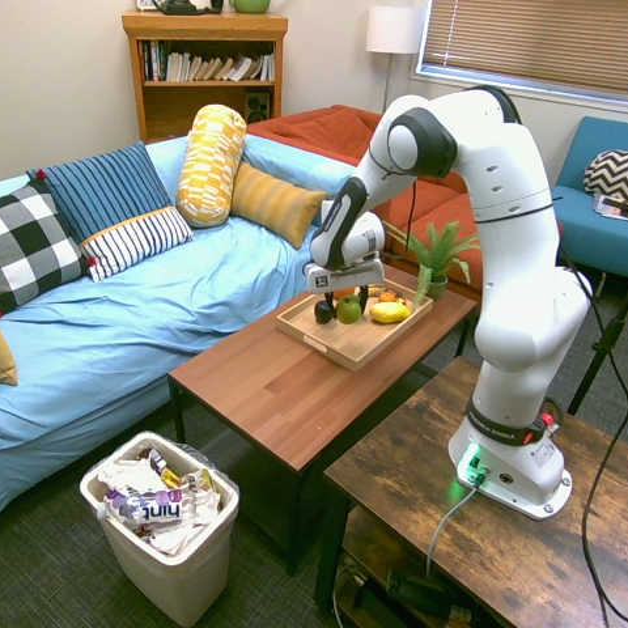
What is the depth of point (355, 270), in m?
1.326
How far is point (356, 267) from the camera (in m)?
1.318
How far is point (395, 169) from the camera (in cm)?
95.8
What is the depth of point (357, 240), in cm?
114.5
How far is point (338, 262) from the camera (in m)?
1.136
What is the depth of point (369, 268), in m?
1.327
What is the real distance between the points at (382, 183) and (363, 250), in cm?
20.2
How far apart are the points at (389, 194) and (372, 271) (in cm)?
34.9
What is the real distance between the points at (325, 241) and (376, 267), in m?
0.245
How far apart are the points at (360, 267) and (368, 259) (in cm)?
3.5
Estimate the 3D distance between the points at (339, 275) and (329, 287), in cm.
4.1
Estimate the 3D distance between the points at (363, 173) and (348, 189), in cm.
4.1
